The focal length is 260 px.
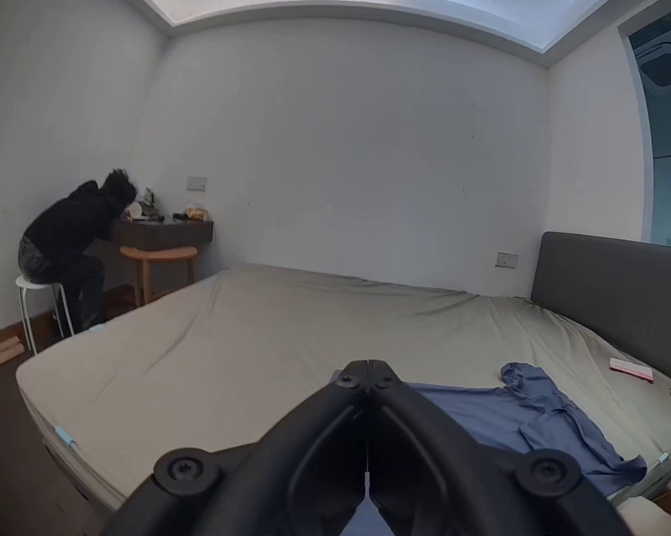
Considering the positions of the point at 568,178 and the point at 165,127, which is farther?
the point at 165,127

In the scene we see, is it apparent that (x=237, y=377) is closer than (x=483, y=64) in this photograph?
Yes

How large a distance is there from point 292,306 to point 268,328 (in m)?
0.230

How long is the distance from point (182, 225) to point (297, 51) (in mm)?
1377

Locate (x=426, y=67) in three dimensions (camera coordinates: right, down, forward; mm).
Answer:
(573, -1336, 1322)

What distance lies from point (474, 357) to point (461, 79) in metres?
1.714

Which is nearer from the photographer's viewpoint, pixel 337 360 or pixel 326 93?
pixel 337 360

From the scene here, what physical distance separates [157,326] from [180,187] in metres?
1.338

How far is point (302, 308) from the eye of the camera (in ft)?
3.405

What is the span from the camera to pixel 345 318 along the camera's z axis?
987mm

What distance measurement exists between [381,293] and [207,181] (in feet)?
4.451

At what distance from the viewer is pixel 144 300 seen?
105.7 cm

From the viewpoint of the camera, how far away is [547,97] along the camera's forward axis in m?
1.229

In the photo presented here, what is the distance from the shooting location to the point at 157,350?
57.3cm

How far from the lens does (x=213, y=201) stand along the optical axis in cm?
163.3

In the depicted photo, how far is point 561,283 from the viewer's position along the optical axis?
45.80 inches

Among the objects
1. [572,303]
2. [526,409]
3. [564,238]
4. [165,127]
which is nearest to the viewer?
[526,409]

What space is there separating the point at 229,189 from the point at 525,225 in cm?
201.4

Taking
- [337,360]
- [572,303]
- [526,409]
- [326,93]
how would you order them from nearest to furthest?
1. [526,409]
2. [337,360]
3. [572,303]
4. [326,93]

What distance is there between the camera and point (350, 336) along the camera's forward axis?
2.786ft

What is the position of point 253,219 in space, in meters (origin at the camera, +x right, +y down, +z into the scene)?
(-0.534, -0.308, 1.625)

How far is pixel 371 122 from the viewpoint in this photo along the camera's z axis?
1439 millimetres

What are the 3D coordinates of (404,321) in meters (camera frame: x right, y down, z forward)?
(0.276, 0.220, 1.022)
